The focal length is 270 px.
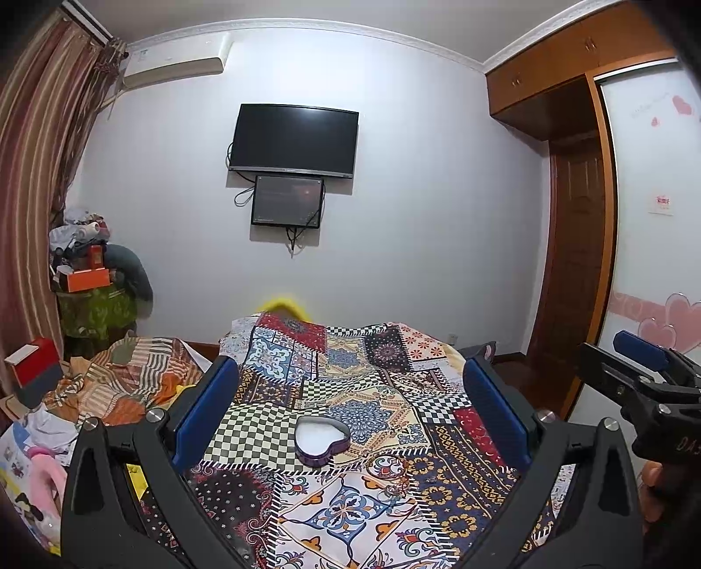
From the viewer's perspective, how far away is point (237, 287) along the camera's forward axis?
5.085ft

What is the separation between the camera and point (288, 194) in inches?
56.89

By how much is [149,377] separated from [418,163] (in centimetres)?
187.0

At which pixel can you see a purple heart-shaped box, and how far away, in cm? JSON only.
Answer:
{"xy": [322, 440], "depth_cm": 40.8}

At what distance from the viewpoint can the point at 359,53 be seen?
139.1cm

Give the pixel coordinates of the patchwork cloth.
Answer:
(351, 517)

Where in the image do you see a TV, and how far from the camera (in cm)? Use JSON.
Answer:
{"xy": [294, 140], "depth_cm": 139.2}

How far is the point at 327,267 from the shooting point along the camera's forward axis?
5.369ft

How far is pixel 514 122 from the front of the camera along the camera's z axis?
162.2 cm

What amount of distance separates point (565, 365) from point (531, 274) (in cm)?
85.3

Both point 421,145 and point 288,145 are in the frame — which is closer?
point 288,145

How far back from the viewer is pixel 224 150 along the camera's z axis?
1.38m

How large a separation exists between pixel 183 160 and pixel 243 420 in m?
1.61

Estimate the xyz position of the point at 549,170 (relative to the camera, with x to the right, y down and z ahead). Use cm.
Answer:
(175.9, -99.3, 175.8)

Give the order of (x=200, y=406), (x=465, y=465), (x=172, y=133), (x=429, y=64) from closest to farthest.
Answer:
1. (x=200, y=406)
2. (x=465, y=465)
3. (x=172, y=133)
4. (x=429, y=64)

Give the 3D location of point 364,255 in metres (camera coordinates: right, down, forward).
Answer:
(0.080, -0.164, 1.666)

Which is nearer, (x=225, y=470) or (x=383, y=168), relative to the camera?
(x=225, y=470)

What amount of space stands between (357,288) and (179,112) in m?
1.71

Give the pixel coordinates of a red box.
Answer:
(35, 363)

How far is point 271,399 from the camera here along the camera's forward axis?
55.9 cm

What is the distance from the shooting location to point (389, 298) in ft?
5.75
